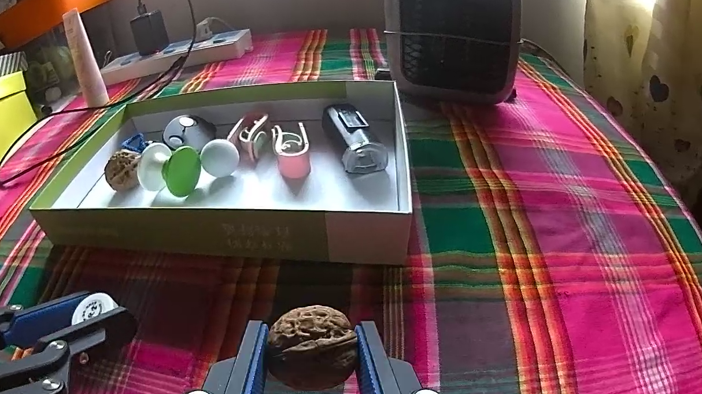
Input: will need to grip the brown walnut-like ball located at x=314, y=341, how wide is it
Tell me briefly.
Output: Close to 2.7 centimetres.
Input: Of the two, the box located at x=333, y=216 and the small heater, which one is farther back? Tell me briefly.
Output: It would be the small heater.
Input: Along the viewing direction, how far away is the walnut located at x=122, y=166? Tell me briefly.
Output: 22.6 centimetres, roughly.
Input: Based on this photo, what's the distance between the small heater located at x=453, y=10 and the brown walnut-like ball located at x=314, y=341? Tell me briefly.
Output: Estimated: 26.9 centimetres.
